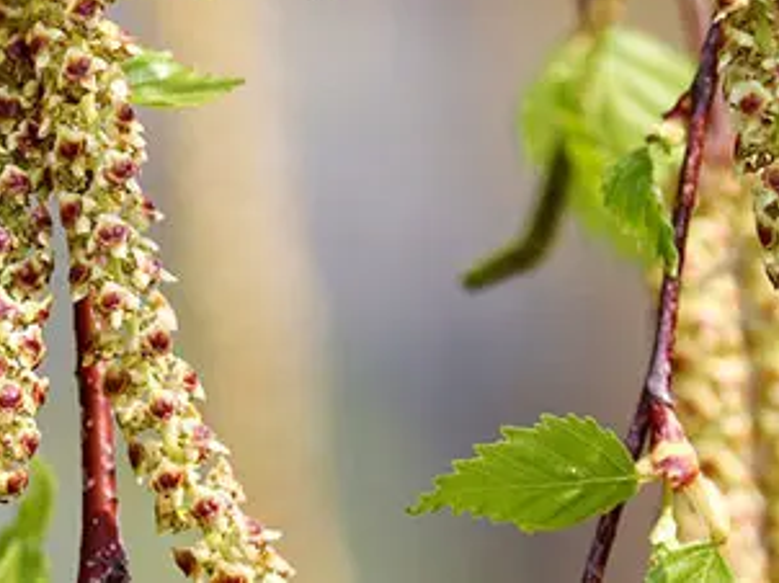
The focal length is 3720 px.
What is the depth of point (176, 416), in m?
0.251
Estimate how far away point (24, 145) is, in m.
0.255
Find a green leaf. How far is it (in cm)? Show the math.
Position in the image: (537, 475)
Opposite edges: (406, 509), (633, 460)
Apparent size = √((633 − 406)² + (509 − 460)²) = 232 px
Actual size ≈ 1.7 cm
Depth = focal length × actual size / apparent size = 3720 × 1.7 / 232 = 27.3 cm
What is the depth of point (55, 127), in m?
0.252
